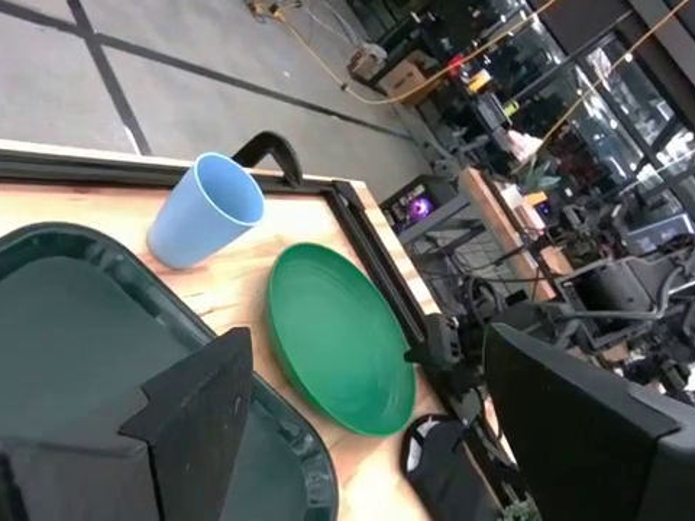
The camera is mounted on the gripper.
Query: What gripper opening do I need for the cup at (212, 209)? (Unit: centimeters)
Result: Approximately 6.7 cm.
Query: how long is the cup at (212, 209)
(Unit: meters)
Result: Roughly 0.119 m at its longest.
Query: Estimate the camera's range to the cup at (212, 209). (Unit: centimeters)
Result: 39.9 cm or so.
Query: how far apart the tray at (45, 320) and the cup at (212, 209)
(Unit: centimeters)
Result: They're about 15.2 cm apart.
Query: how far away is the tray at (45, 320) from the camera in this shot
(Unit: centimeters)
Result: The depth is 34.6 cm.
